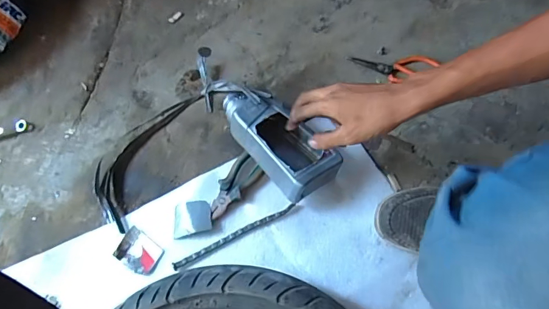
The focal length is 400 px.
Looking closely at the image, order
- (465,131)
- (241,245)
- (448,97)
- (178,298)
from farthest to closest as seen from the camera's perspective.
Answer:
(465,131) > (241,245) > (178,298) > (448,97)

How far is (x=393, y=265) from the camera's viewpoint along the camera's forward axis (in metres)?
0.611

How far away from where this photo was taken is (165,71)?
2.569ft

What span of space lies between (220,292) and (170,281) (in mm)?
84

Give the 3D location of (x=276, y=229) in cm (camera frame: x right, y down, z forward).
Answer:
(0.2, 12.1, 65.0)

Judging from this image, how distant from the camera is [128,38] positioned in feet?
2.681

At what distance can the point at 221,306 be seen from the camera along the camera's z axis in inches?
21.22

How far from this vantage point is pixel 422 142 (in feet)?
2.298

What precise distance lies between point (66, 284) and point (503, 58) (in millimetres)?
662

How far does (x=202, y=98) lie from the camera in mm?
757

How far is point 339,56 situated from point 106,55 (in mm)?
461

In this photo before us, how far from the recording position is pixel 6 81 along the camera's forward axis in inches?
30.89

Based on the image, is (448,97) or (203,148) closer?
(448,97)

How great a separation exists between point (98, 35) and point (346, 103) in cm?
57.9

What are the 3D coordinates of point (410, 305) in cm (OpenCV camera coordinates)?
(19.8, 22.0, 58.8)

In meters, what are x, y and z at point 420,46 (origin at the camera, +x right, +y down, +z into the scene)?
(0.278, -0.205, 0.769)

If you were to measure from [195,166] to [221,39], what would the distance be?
0.896ft

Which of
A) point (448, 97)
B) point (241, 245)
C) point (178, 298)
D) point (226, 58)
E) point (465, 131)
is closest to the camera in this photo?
point (448, 97)

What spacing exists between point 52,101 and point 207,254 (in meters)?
0.428

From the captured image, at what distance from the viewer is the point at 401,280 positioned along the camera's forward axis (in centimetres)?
60.1

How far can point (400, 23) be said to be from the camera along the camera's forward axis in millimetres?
801

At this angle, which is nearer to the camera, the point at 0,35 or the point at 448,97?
the point at 448,97
